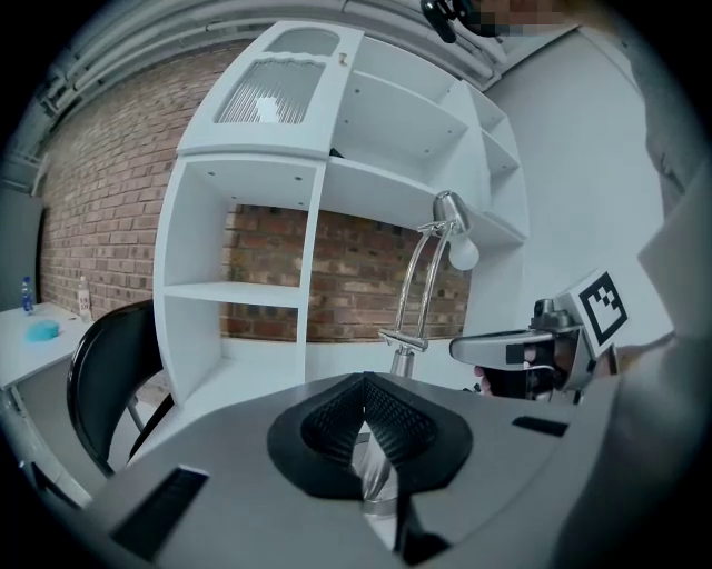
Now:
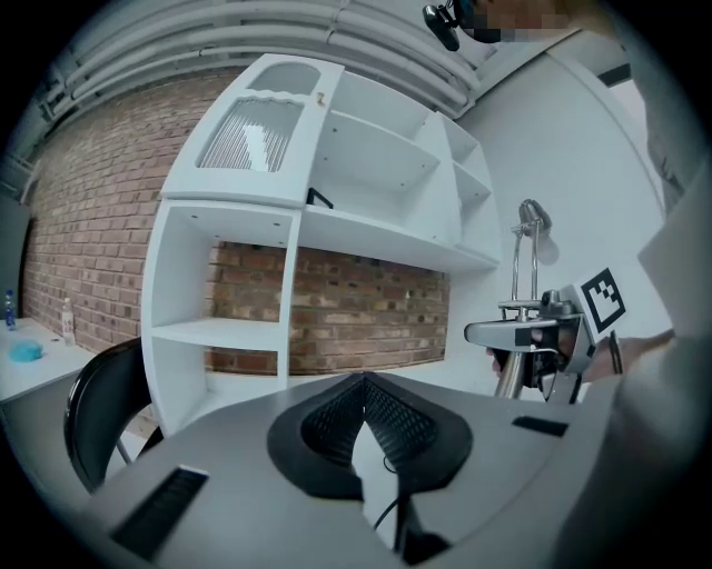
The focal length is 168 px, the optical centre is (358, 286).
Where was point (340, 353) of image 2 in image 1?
[358, 323]
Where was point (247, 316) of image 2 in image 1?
[264, 281]
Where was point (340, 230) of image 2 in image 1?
[365, 188]
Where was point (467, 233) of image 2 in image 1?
[496, 203]
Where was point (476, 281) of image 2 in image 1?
[501, 257]
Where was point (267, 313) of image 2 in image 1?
[285, 279]
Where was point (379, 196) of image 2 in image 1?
[403, 161]
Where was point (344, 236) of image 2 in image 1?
[368, 195]
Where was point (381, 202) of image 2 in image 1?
[404, 168]
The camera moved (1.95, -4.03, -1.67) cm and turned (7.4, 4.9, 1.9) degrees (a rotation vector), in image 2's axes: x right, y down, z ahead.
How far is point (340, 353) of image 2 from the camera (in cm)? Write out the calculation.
Same point in image 1: (358, 323)
Lens distortion: small
Without the rotation = (358, 323) rotated by (-7.4, -4.9, -1.9) degrees = (345, 347)
Parallax in y = 347 - 353 = -6 px, too small to triangulate
Estimated depth ≈ 61.3 cm
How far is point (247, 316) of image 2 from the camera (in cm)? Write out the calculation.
Same point in image 1: (264, 281)
Lens distortion: too large to triangulate
Estimated depth ≈ 50.1 cm
